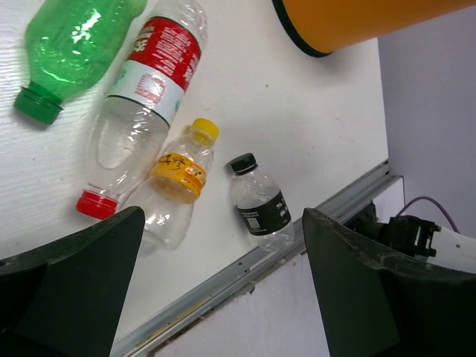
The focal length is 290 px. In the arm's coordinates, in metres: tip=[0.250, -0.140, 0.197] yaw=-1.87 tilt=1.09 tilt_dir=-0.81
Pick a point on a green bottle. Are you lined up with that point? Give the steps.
Green bottle: at (74, 44)
Spot straight below the gripper: (115, 200)
Offset right in the image ≈ -0.034 m
Offset up in the image ≈ 0.125 m
Image right, in the arm's axes = (cos(yaw), sin(yaw)) = (cos(-1.87), sin(-1.87)) = (-0.295, -0.956)
Image up, in the arm's axes = (-sin(yaw), cos(yaw)) = (0.956, -0.295)
Move = offset right × image right + offset up × image up = -0.034 × (-0.295, -0.956) + 0.125 × (0.956, -0.295) = (0.130, -0.004) m
New position = tip + move = (0.250, -0.140) + (0.130, -0.004) = (0.380, -0.144) m
Distance to move = √(0.130² + (-0.004)²) = 0.130 m
Lined up (within 0.02 m)? 0.130 ≥ 0.02, so no
